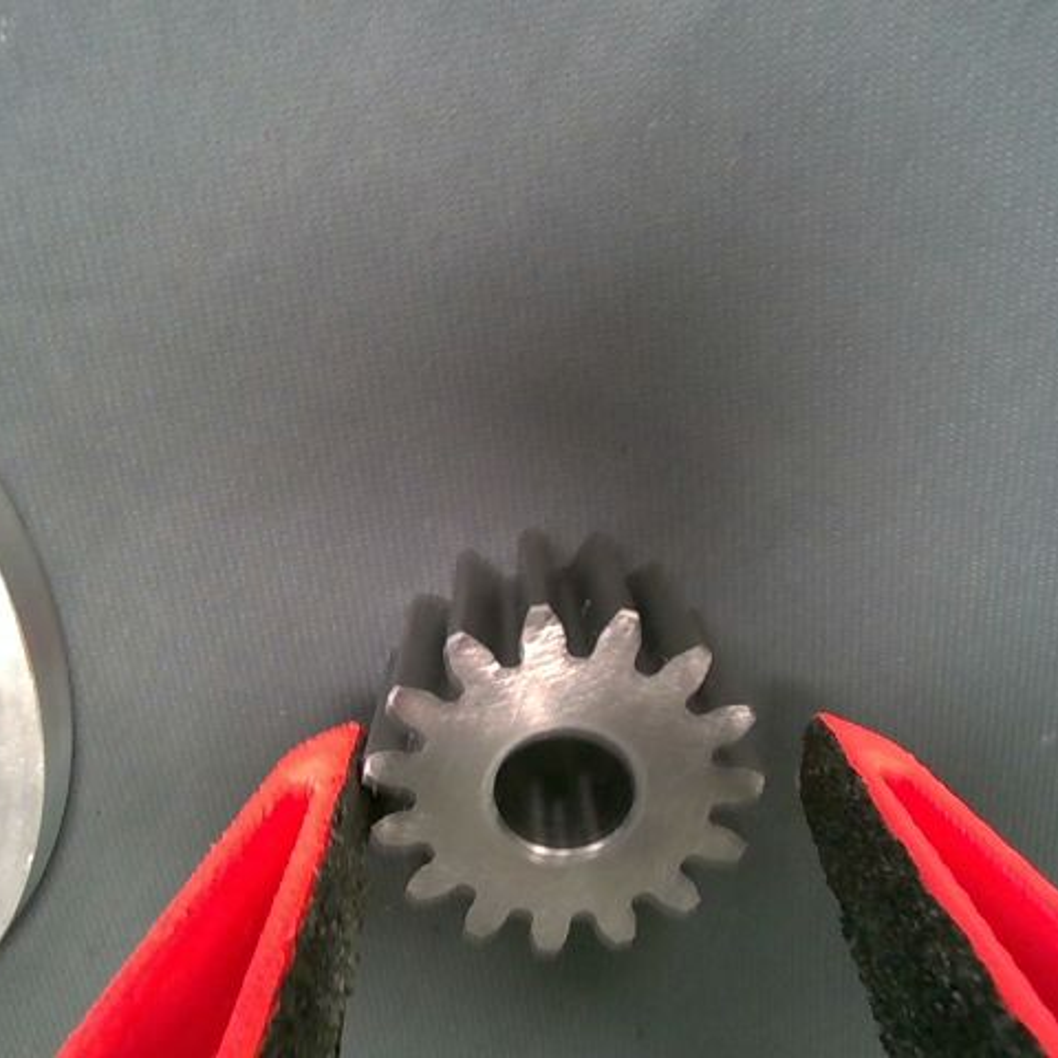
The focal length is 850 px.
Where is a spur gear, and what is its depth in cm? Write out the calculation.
Position in the image: (565, 827)
Endpoints: (399, 848), (706, 650)
Span in the image = √((706 - 399)² + (848 - 650)²) = 365 px
Real span ≈ 3.7 cm
Depth = focal length · real span / span in the image = 850 · 3.7 / 365 = 8.6 cm
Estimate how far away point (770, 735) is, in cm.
11.3
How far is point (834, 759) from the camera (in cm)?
8.8
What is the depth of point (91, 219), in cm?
9.1
